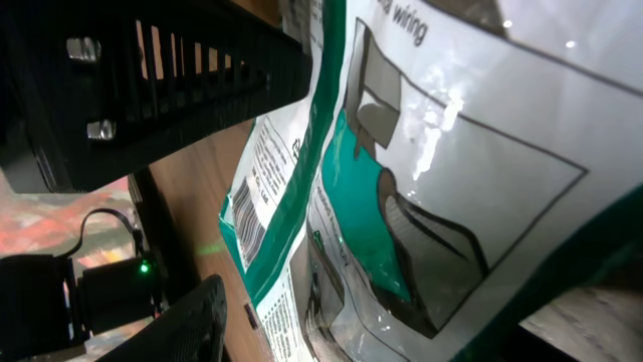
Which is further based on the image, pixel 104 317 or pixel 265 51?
pixel 104 317

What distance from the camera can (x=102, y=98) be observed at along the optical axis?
75mm

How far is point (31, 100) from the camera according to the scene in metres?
0.068

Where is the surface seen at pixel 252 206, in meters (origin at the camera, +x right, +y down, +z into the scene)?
(-0.029, 0.012, 0.142)

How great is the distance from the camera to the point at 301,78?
10.0 centimetres

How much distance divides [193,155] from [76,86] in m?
0.201

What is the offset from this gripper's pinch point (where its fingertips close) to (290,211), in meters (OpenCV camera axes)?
(-0.010, -0.023, 0.022)

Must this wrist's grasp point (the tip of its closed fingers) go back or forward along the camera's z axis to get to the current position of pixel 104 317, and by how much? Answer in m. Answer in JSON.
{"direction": "forward", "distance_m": 0.201}

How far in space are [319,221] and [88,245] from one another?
3.474 feet

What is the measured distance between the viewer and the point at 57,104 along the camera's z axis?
70mm

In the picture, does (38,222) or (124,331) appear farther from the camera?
(38,222)

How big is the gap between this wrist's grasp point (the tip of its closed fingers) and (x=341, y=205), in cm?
3.4

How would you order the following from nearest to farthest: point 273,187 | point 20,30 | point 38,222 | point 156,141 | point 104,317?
point 20,30 < point 156,141 < point 273,187 < point 104,317 < point 38,222

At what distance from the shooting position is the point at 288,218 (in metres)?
0.118

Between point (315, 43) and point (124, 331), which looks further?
point (124, 331)

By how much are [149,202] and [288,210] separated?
33.5 cm

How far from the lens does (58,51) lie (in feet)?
0.215

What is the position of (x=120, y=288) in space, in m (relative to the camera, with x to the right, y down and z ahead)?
(-0.187, 0.102, 0.304)

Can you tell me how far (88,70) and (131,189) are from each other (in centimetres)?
41.9

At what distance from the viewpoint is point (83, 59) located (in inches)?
2.71

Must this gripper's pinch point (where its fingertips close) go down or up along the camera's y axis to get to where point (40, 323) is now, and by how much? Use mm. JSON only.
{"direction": "down", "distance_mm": 86}

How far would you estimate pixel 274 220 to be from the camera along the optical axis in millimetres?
127

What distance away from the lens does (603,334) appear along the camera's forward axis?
0.063 m

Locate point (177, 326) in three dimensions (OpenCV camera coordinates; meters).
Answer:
(-0.029, 0.030, 0.066)

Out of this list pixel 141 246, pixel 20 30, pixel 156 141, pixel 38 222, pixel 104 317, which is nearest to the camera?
pixel 20 30

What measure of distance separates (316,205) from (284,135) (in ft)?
0.123

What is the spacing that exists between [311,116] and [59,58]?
0.064 metres
